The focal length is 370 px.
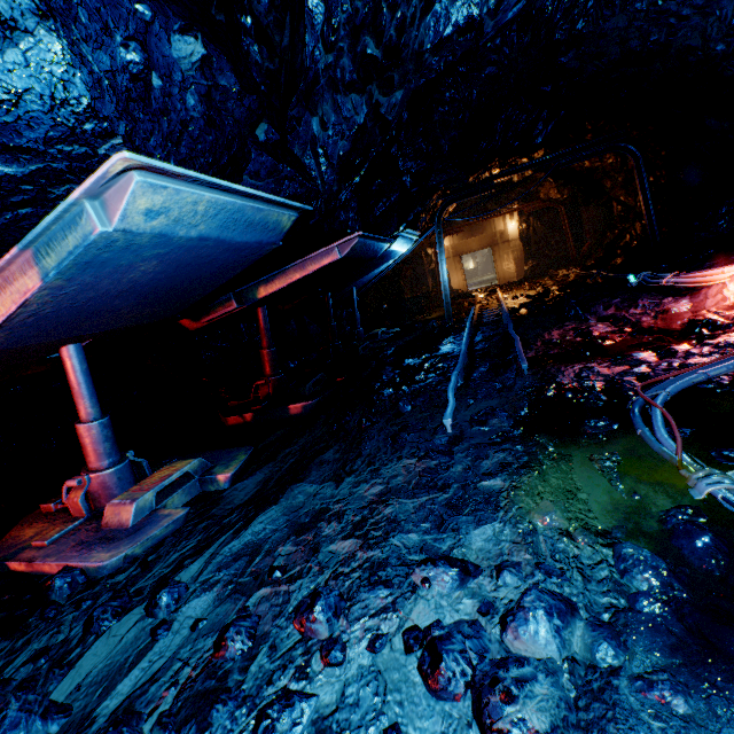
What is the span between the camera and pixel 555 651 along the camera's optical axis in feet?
4.50

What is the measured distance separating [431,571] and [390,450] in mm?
1574

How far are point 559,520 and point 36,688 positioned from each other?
2.77m

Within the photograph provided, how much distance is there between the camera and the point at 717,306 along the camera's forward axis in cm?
441

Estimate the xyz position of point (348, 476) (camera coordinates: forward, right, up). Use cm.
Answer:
(312, -16, -93)

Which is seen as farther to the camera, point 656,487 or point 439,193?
point 439,193

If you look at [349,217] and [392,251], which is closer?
[349,217]

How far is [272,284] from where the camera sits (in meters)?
4.81

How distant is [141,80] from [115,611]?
274cm

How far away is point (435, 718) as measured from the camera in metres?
1.30

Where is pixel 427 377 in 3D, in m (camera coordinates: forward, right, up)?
(5.68, 0.93, -0.17)

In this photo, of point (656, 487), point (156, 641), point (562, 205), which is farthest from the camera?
point (562, 205)

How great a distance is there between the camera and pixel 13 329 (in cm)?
228

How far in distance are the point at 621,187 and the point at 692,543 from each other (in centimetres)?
1375

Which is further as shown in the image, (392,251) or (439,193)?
(439,193)

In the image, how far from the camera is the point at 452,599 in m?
1.74

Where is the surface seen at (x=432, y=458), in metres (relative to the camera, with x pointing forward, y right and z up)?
(3.04, 0.55, -0.75)

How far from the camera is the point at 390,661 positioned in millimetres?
1524

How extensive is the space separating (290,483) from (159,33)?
2.98m

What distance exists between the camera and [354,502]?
271 cm

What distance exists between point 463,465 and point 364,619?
146cm

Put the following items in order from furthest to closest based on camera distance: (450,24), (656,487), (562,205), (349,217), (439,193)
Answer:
1. (562,205)
2. (439,193)
3. (349,217)
4. (450,24)
5. (656,487)

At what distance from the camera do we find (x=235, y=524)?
2.75 meters
